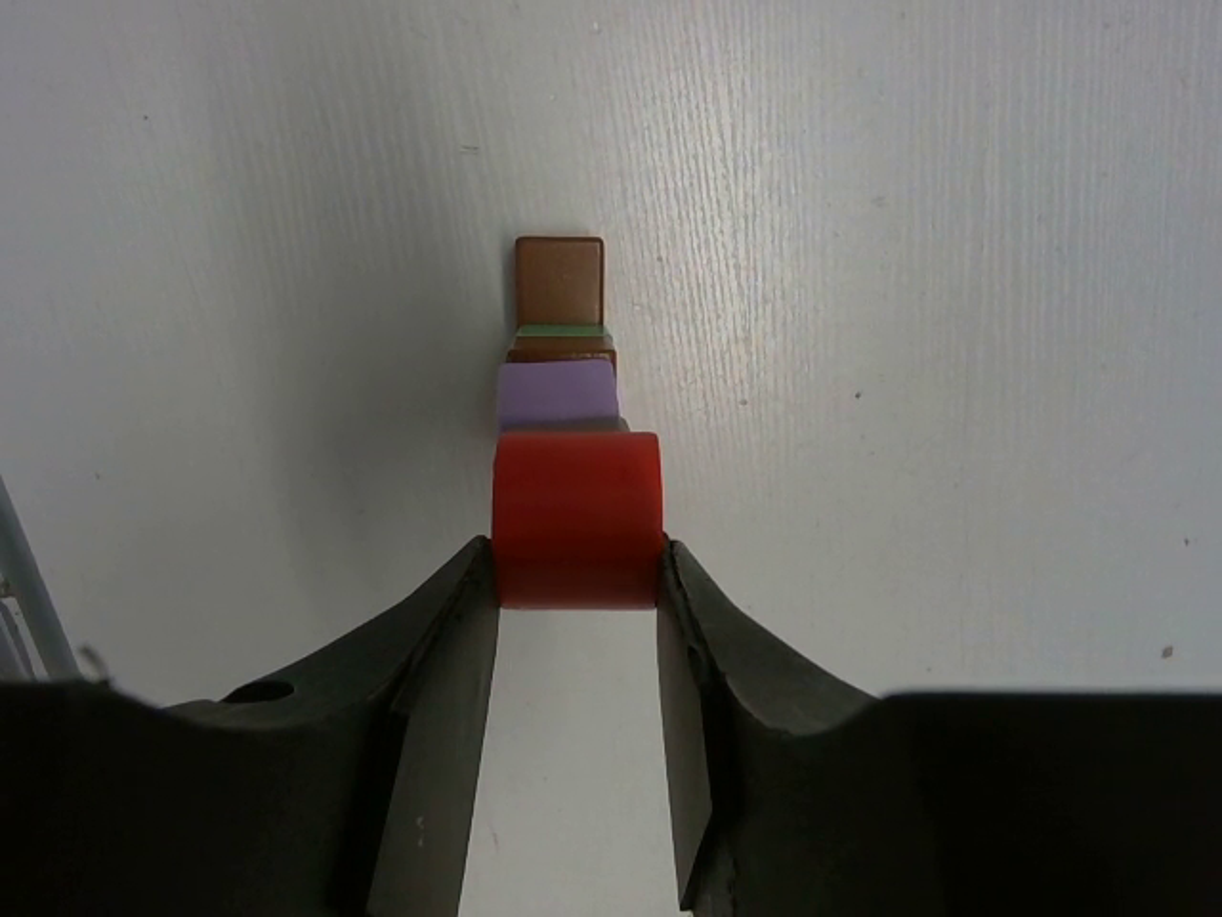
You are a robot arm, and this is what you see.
Question: If the photo is cropped starting at the lower edge, would the red block @ (579, 539) be removed before the green strip?
a) no b) yes
Answer: b)

Question: A laser rangefinder at the camera fires one pulse that strikes both the red block @ (579, 539) and the green strip. Does the reflection off the red block @ (579, 539) come back earlier?
a) no b) yes
Answer: b)

